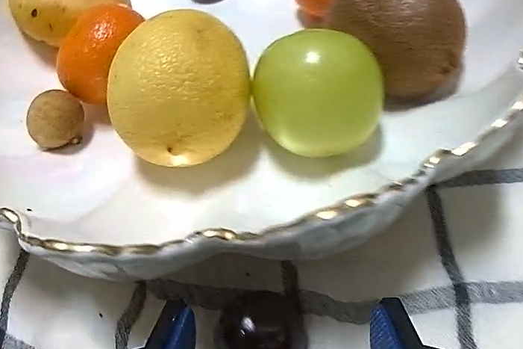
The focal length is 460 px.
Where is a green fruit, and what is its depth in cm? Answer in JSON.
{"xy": [318, 81], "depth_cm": 14.9}
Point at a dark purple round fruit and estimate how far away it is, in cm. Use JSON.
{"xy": [260, 337], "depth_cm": 12.8}
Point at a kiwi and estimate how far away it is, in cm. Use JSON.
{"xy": [409, 20], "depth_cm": 16.1}
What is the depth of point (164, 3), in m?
0.258
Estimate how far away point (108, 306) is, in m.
0.153
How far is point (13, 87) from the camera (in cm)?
19.7
